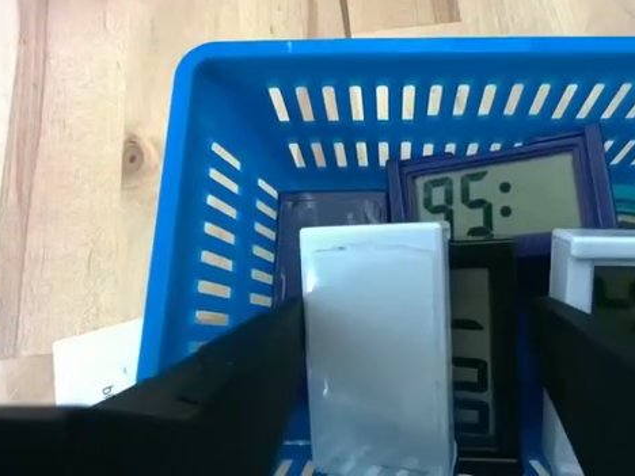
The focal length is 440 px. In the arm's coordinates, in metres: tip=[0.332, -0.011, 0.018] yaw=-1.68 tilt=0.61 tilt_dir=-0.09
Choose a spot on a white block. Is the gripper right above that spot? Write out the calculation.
White block: at (377, 343)
Spot straight below the gripper: (421, 312)
Gap right in the image ≈ -0.011 m
Gap up in the image ≈ -0.007 m
Image right, in the arm's axes = (cos(yaw), sin(yaw)) = (cos(-1.68), sin(-1.68)) = (-0.109, -0.994)
Image up, in the arm's axes = (-sin(yaw), cos(yaw)) = (0.994, -0.109)
Move = gap right · image right + gap up · image up = -0.011 · (-0.109, -0.994) + (-0.007) · (0.994, -0.109) = (-0.006, 0.012) m
Target = tip + move = (0.332, -0.011) + (-0.006, 0.012) = (0.326, 0.001) m
Distance to move = √((-0.006)² + 0.012²) = 0.013 m
Lined up (within 0.02 m)? 0.013 < 0.02, so yes
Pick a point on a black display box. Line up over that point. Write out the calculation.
Black display box: at (487, 347)
Spot straight below the gripper: (421, 312)
Gap right in the image ≈ 0.016 m
Gap up in the image ≈ -0.008 m
Image right, in the arm's axes = (cos(yaw), sin(yaw)) = (cos(-1.68), sin(-1.68)) = (-0.109, -0.994)
Image up, in the arm's axes = (-sin(yaw), cos(yaw)) = (0.994, -0.109)
Move = gap right · image right + gap up · image up = 0.016 · (-0.109, -0.994) + (-0.008) · (0.994, -0.109) = (-0.010, -0.015) m
Target = tip + move = (0.332, -0.011) + (-0.010, -0.015) = (0.322, -0.026) m
Distance to move = √((-0.010)² + (-0.015)²) = 0.018 m
Lined up to begin with (within 0.02 m)? 0.018 < 0.02, so yes
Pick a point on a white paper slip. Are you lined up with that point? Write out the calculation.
White paper slip: at (92, 368)
Spot straight below the gripper: (421, 312)
Gap right in the image ≈ -0.090 m
Gap up in the image ≈ -0.013 m
Image right, in the arm's axes = (cos(yaw), sin(yaw)) = (cos(-1.68), sin(-1.68)) = (-0.109, -0.994)
Image up, in the arm's axes = (-sin(yaw), cos(yaw)) = (0.994, -0.109)
Move = gap right · image right + gap up · image up = -0.090 · (-0.109, -0.994) + (-0.013) · (0.994, -0.109) = (-0.003, 0.091) m
Target = tip + move = (0.332, -0.011) + (-0.003, 0.091) = (0.329, 0.080) m
Distance to move = √((-0.003)² + 0.091²) = 0.091 m
Lined up (within 0.02 m)? 0.091 ≥ 0.02, so no
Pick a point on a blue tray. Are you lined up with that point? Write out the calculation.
Blue tray: at (201, 191)
Spot straight below the gripper: (421, 312)
Gap right in the image ≈ -0.052 m
Gap up in the image ≈ 0.027 m
Image right, in the arm's axes = (cos(yaw), sin(yaw)) = (cos(-1.68), sin(-1.68)) = (-0.109, -0.994)
Image up, in the arm's axes = (-sin(yaw), cos(yaw)) = (0.994, -0.109)
Move = gap right · image right + gap up · image up = -0.052 · (-0.109, -0.994) + 0.027 · (0.994, -0.109) = (0.033, 0.049) m
Target = tip + move = (0.332, -0.011) + (0.033, 0.049) = (0.365, 0.038) m
Distance to move = √(0.033² + 0.049²) = 0.059 m
Lined up (within 0.02 m)? 0.059 ≥ 0.02, so no
